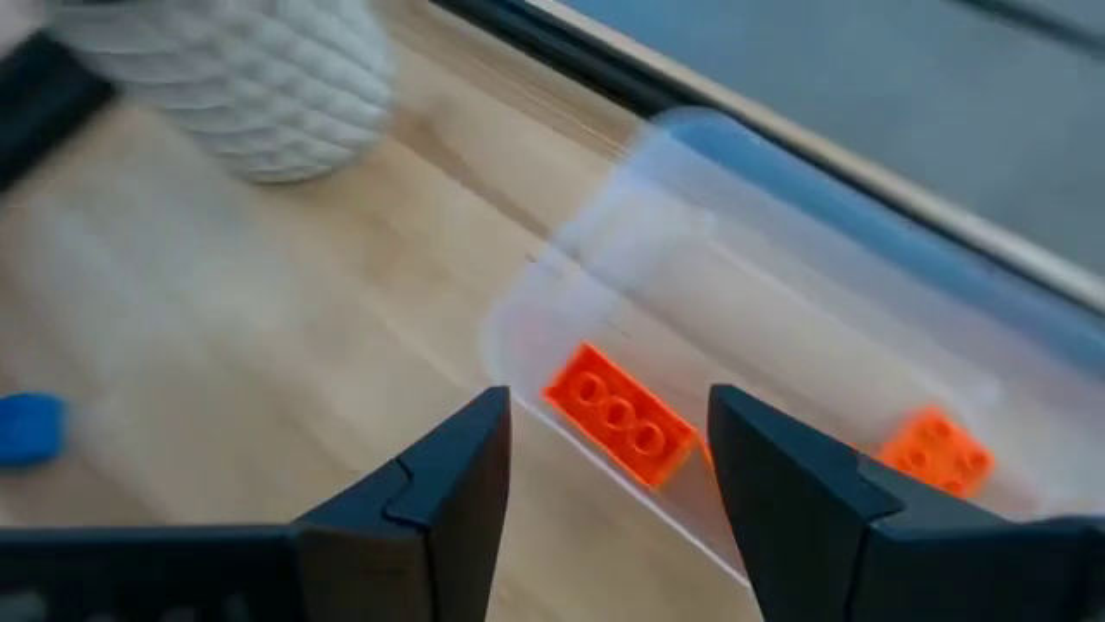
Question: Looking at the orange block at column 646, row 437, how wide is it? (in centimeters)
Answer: 3.1 centimeters

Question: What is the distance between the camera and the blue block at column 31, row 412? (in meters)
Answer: Around 0.290 meters.

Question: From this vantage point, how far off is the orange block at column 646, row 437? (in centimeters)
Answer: Its depth is about 24.6 centimeters.

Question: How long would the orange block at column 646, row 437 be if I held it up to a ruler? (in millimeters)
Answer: Maybe 66 millimeters.

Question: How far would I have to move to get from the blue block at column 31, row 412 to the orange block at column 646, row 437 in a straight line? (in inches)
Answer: Approximately 12.5 inches.

